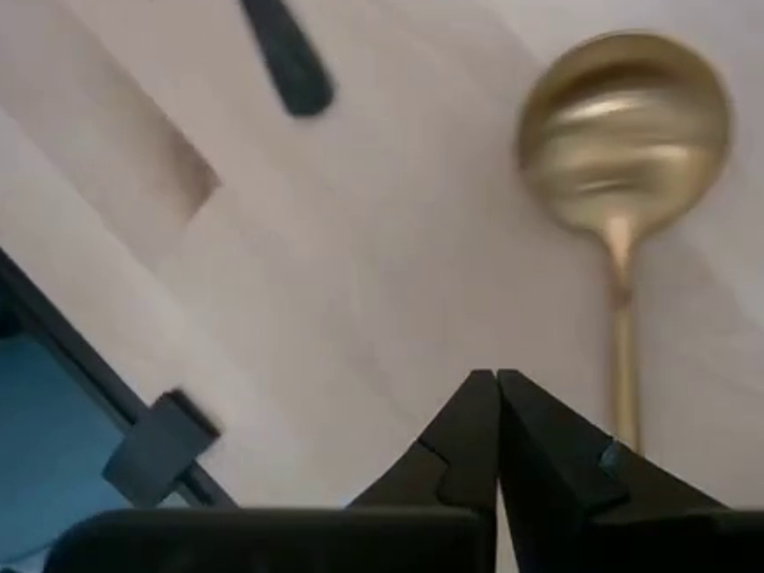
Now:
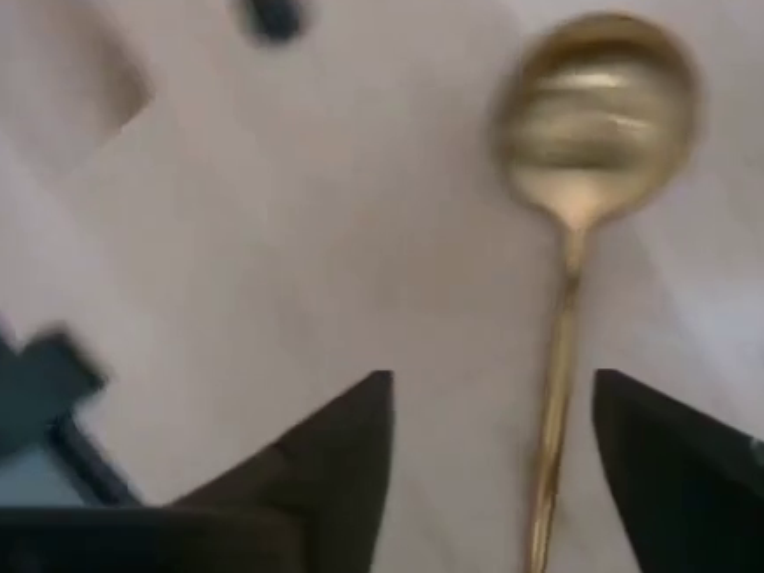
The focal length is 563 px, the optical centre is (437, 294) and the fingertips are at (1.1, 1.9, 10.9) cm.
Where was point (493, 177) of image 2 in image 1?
[531, 207]
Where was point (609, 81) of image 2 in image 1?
[626, 103]
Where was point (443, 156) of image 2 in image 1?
[479, 195]
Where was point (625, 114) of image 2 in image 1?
[648, 128]
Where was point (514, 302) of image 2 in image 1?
[569, 321]
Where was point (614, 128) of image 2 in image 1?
[640, 143]
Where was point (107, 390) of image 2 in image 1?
[222, 440]
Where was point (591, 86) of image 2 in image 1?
[610, 107]
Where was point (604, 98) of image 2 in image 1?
[624, 117]
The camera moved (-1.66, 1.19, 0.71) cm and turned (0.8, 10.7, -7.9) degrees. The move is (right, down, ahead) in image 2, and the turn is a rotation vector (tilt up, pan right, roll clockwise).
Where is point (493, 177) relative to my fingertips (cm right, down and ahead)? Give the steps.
Same point in image 1: (531, 207)
Lens distortion: small
With the camera's turn undone = (531, 207) rotated by (-0.8, -10.7, 7.9) degrees = (436, 223)
Disparity in x = 436 - 493 = -57 px
Pixels from centre = 436 - 437 = -1 px
Depth = (focal length * move right - pixels from centre * move ahead) / disparity = (563 * (-1.66) - (-1) * 0.71) / (-57) = (-934.58 - (-0.71)) / (-57) = -933.87 / (-57) = 16.4 cm
Right of the camera = (x - centre x) * depth / focal length = (493 - 437) * 16.4 / 563 = 1.6 cm
Down from the camera = (y - centre y) * depth / focal length = (177 - 294) * 16.4 / 563 = -3.4 cm
Offset = (right, down, depth) - fingertips = (1.6, -3.4, 16.4) - (1.1, 1.9, 10.9) = (0.5, -5.3, 5.5) cm
Between the fingers? no
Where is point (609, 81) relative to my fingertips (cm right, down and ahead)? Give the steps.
Same point in image 1: (626, 103)
Lens distortion: small
With the camera's turn undone = (626, 103) rotated by (-0.8, -10.7, 7.9) degrees = (537, 140)
Disparity in x = 537 - 609 = -72 px
Pixels from centre = 537 - 437 = 100 px
Depth = (focal length * move right - pixels from centre * move ahead) / disparity = (563 * (-1.66) - 100 * 0.71) / (-72) = (-934.58 - 71) / (-72) = -1005.58 / (-72) = 14.0 cm
Right of the camera = (x - centre x) * depth / focal length = (609 - 437) * 14.0 / 563 = 4.3 cm
Down from the camera = (y - centre y) * depth / focal length = (81 - 294) * 14.0 / 563 = -5.3 cm
Offset = (right, down, depth) - fingertips = (4.3, -5.3, 14.0) - (1.1, 1.9, 10.9) = (3.2, -7.2, 3.1) cm
Between the fingers? no
